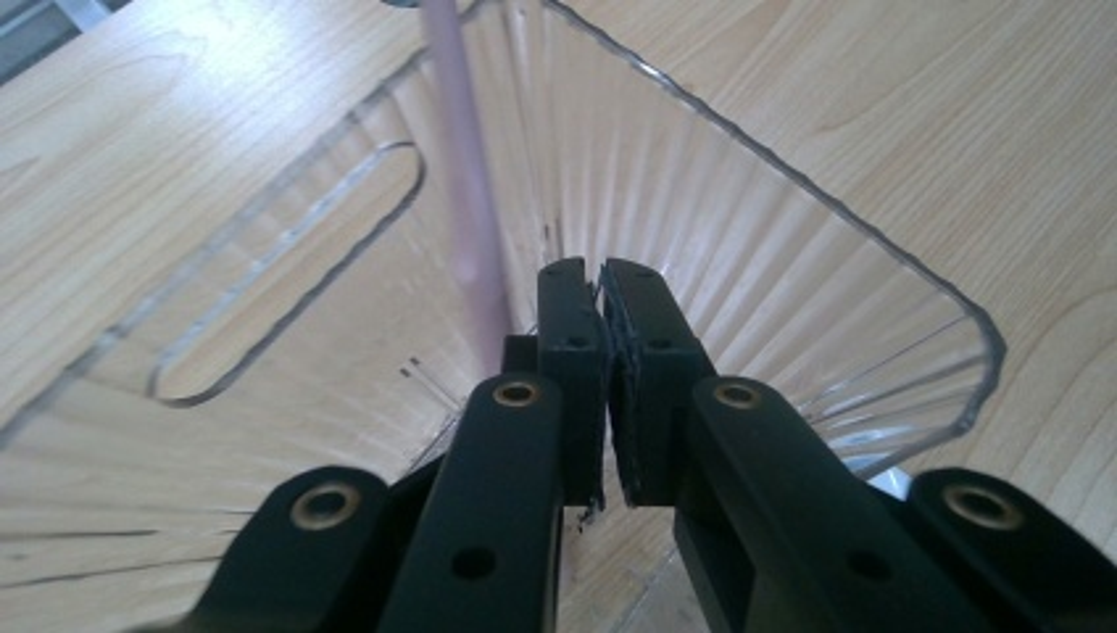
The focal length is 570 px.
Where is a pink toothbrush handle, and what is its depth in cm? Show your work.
Position in the image: (467, 172)
Edges: (446, 189), (488, 184)
Apparent size = √((488 − 446)² + (189 − 184)²) = 42 px
Actual size ≈ 1.5 cm
Depth = focal length × actual size ÷ apparent size = 570 × 1.5 ÷ 42 = 20.4 cm
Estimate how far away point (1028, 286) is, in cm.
18.6
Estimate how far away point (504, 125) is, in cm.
22.0
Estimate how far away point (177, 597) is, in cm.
16.7
